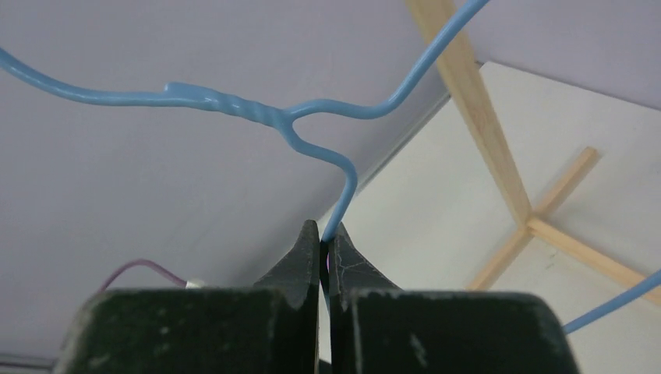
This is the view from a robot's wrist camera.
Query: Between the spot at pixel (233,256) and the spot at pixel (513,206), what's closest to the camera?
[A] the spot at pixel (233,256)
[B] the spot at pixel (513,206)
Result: [B]
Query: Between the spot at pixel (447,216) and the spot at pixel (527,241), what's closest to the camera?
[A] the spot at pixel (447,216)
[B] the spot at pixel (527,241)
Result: [B]
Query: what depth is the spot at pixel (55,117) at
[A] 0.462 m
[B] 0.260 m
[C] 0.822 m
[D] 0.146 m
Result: [A]
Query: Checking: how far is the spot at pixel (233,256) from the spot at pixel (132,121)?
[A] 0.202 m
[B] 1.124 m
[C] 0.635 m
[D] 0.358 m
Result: [D]
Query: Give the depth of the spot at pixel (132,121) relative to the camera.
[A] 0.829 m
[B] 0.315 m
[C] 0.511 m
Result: [C]
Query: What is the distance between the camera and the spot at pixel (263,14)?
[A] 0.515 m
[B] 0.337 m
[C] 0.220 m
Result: [A]
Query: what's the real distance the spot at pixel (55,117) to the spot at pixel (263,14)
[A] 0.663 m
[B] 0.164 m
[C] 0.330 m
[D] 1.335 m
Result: [C]
